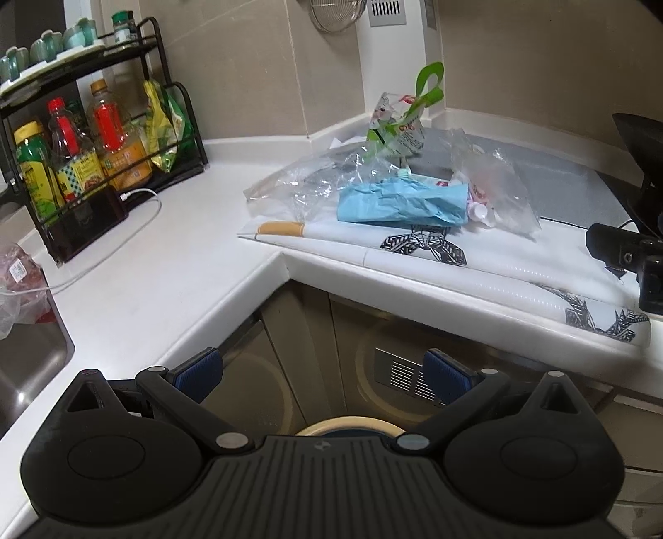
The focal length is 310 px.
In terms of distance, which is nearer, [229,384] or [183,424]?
[183,424]

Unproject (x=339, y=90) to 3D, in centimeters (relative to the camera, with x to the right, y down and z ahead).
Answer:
(2.6, -34.8, 50.2)

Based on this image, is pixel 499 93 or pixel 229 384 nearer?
pixel 229 384

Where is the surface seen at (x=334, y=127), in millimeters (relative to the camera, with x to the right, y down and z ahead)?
(17, -281, 532)

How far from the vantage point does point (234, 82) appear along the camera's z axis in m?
0.461

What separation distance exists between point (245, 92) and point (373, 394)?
0.531 meters

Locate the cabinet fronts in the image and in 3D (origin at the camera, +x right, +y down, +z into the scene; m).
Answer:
[315, 357], at (-0.013, 0.108, 0.409)

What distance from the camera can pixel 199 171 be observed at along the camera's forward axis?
0.611 m

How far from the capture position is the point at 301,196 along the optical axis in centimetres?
33.5

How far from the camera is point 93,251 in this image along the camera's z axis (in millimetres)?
427

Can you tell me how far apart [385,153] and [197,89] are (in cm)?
44.8

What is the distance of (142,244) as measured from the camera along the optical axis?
1.318 ft

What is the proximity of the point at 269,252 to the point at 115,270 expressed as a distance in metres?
0.237

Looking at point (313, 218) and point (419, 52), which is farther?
point (419, 52)

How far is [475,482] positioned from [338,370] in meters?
0.363

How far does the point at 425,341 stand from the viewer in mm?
267

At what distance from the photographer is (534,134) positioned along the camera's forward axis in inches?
20.42

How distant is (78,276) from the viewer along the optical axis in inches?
14.56
